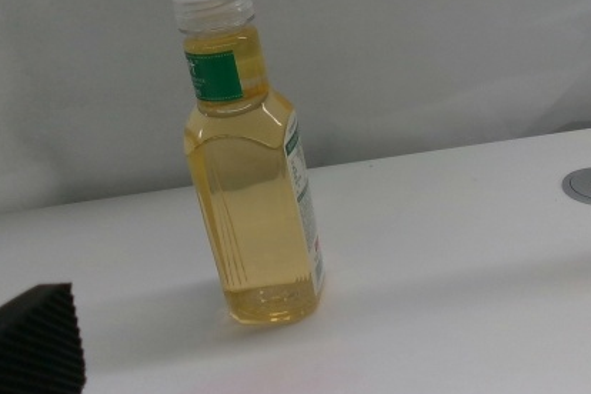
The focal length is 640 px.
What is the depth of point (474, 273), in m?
0.415
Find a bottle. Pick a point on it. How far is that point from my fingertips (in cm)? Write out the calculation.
Where the fingertips would meet: pixel (356, 330), depth ≈ 11.9 cm
Bottle: pixel (241, 143), depth ≈ 33.2 cm
Ahead = object depth - fingertip depth = 33.2 - 11.9 = 21.3 cm
Right of the fingertips ≈ -4.6 cm
Down from the fingertips ≈ -3.9 cm
Total distance = sqrt(ahead^2 + right^2 + down^2) = sqrt(21.3^2 + (-4.6)^2 + (-3.9)^2) = 22.1 cm
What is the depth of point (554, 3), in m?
0.563
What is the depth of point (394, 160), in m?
0.579
